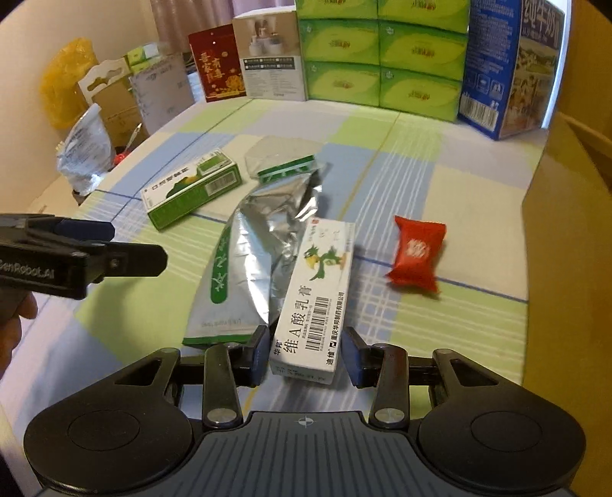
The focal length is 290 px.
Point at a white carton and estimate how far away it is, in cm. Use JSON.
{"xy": [306, 337], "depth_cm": 13.1}
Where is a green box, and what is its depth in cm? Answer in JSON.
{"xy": [411, 92], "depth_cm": 37.4}
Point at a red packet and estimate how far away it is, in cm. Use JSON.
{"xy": [213, 47], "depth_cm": 41.4}
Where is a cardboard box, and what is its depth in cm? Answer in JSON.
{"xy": [511, 97], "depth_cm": 28.9}
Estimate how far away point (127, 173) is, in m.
0.390
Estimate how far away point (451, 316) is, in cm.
20.1
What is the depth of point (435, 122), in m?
0.386
